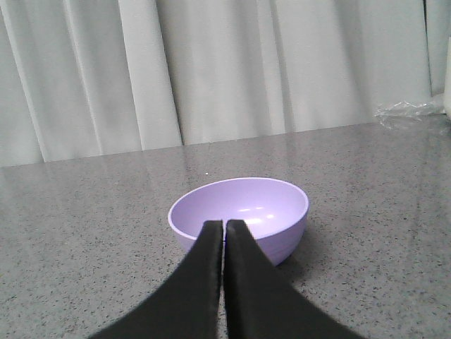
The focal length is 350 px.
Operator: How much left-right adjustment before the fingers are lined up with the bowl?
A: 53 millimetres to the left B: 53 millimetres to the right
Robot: B
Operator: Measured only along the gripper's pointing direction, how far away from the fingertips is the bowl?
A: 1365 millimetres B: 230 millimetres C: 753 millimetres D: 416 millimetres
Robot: B
